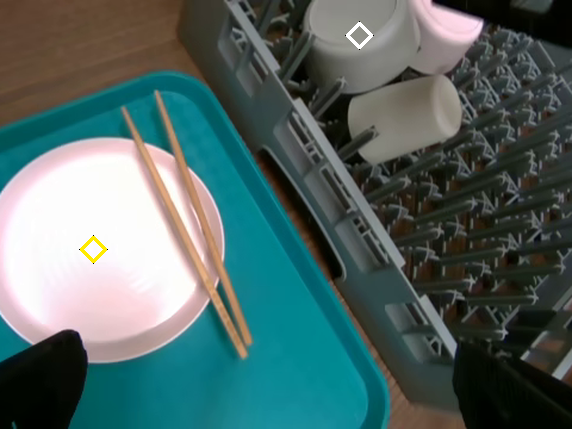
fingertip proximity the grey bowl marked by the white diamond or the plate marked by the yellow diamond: the plate
